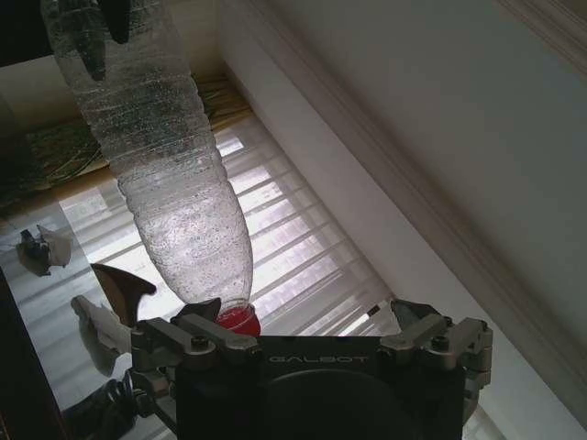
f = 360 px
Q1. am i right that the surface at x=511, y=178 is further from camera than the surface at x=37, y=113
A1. no

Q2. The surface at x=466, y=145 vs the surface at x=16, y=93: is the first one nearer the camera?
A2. yes

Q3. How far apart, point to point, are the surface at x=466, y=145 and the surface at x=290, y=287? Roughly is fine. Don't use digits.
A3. five feet

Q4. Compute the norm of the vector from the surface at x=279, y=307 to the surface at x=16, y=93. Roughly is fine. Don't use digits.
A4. eight feet

